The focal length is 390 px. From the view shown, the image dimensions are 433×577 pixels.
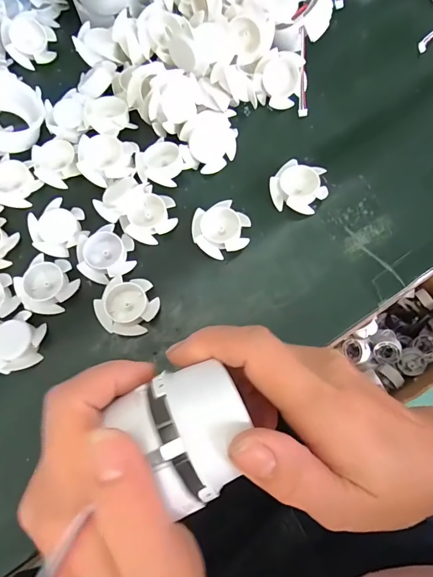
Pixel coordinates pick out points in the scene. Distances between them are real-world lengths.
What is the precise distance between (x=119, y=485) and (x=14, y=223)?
0.768ft

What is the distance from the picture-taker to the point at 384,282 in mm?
274

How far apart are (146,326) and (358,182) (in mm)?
189

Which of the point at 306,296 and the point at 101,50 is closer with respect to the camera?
the point at 306,296

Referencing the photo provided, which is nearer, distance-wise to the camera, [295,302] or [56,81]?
[295,302]

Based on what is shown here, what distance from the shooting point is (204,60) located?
0.289m

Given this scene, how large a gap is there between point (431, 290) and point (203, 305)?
0.791 m

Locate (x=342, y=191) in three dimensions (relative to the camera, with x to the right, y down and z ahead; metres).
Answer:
(0.094, -0.073, 0.291)

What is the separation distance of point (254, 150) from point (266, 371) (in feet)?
0.686

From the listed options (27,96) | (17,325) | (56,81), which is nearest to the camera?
(17,325)

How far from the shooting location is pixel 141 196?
28.5cm

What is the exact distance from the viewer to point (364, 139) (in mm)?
308

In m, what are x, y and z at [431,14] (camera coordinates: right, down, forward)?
(0.185, -0.236, 0.336)

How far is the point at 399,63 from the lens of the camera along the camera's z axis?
1.064ft

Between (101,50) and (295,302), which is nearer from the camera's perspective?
(295,302)

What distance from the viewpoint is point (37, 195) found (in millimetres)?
304

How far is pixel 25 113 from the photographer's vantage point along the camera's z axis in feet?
1.027

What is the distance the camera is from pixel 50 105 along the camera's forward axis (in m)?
0.309

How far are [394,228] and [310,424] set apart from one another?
7.44 inches

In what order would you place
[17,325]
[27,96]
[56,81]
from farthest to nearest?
[56,81] → [27,96] → [17,325]

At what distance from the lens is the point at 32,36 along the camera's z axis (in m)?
0.320

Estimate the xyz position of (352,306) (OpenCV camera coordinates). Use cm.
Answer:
(9.4, 1.2, 27.0)

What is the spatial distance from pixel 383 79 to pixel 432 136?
0.215 feet
